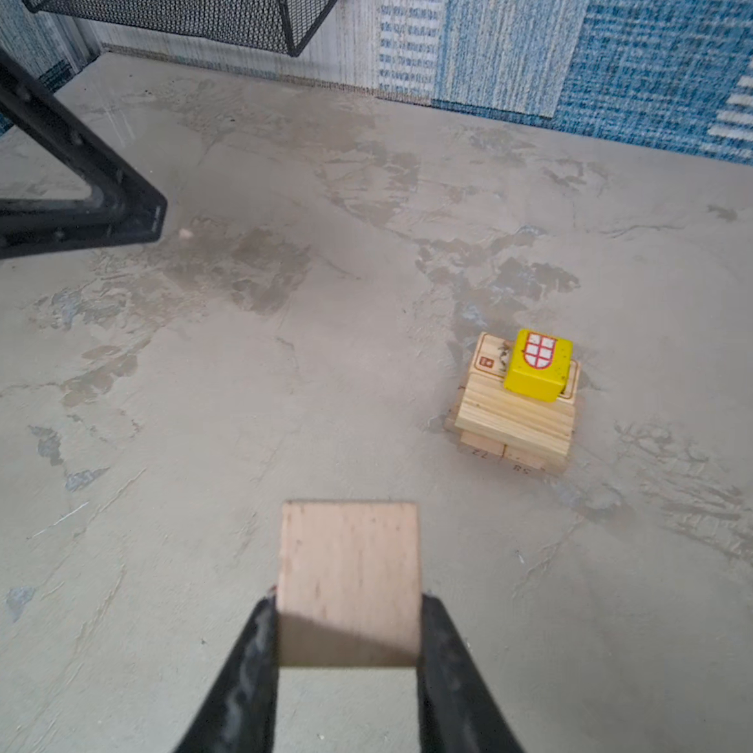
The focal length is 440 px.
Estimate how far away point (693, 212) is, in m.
0.370
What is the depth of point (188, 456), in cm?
29.4
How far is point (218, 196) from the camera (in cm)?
42.3
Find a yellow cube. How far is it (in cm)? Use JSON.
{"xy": [537, 375], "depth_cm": 23.3}
